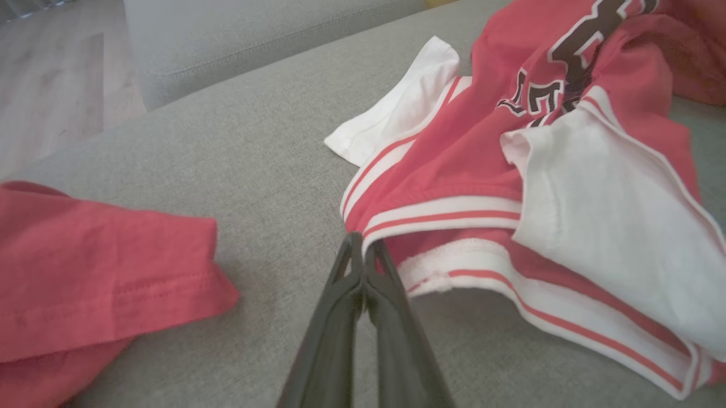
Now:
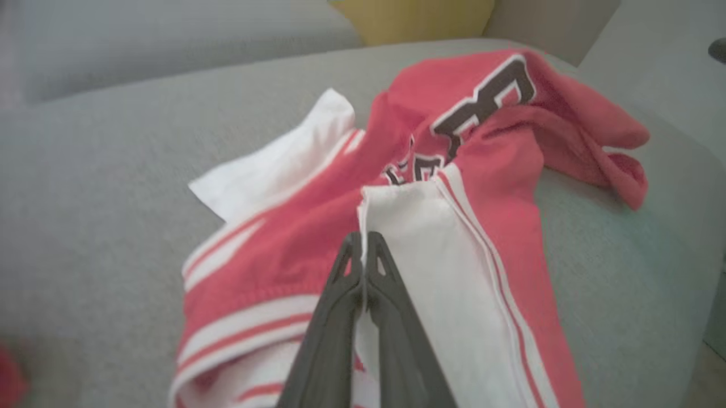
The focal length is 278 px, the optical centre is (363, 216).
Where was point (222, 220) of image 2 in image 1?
[355, 166]
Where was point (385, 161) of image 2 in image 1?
[495, 99]
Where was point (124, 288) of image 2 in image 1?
[291, 222]
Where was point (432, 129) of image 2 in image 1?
[549, 55]
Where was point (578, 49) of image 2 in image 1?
out of view
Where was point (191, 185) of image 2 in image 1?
[325, 140]
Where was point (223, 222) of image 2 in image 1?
[357, 167]
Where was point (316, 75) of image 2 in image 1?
[400, 38]
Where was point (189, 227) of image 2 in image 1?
[329, 175]
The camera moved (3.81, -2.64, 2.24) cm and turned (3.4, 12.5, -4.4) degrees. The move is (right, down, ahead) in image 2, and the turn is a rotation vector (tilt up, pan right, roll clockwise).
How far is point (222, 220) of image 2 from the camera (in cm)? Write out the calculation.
In image 1: (355, 166)
Lens distortion: small
Without the rotation = (355, 166) rotated by (-3.4, -12.5, 4.4) degrees = (297, 179)
Shift in x = 297 − 222 = 75 px
Pixels from centre = 297 − 363 = -66 px
Depth = (focal length × move right − pixels from centre × move ahead) / shift = (278 × 3.81 − (-66) × 2.24) / 75 = (1059.18 − (-147.84)) / 75 = 1207.02 / 75 = 16.1 cm
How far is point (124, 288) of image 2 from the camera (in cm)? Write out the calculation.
In image 1: (291, 222)
Lens distortion: too large to triangulate
Estimated depth ≈ 13.1 cm
